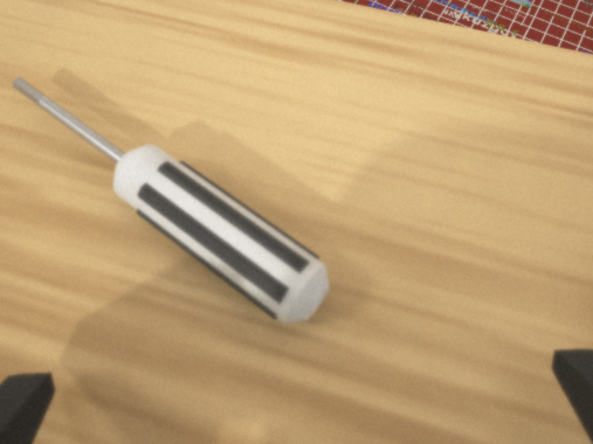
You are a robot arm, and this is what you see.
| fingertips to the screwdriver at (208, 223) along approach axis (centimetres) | 1.7 |
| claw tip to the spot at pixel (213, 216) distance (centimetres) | 3.3 |
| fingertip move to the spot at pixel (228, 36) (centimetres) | 1.9 left / 5.1 up / 7.3 forward |
